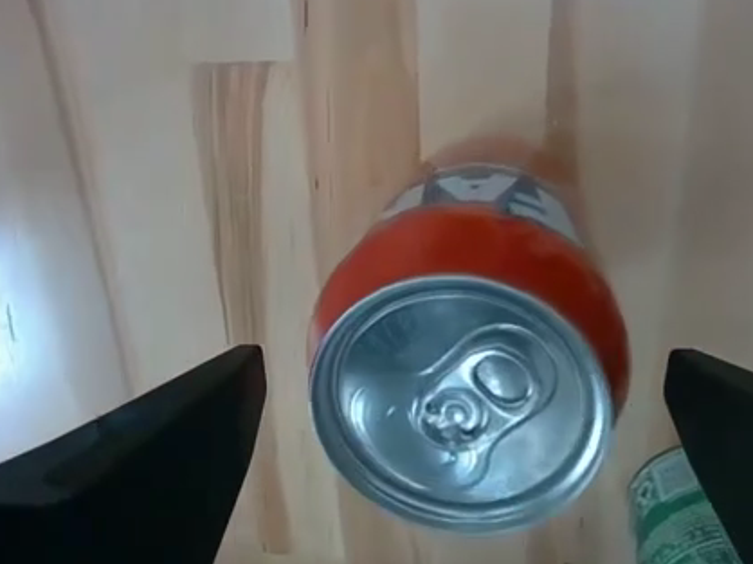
- To drag the Coke can at [471, 372] away from the green can at [687, 555], should I pull it rightward in the picture?
- No.
- If the Coke can at [471, 372] were put where the green can at [687, 555] is and the green can at [687, 555] where the Coke can at [471, 372] is, would the green can at [687, 555] be moving away from the camera?
- No.
- Scanning this photo from bottom to top, which of the Coke can at [471, 372] or the green can at [687, 555] do you reach last?
- The Coke can.
- A robot reported the Coke can at [471, 372] as the less distant object compared with the green can at [687, 555]. Was that report accurate?
- Yes.
- Which is nearer the right edge of the frame, the Coke can at [471, 372] or the green can at [687, 555]?
- The green can.
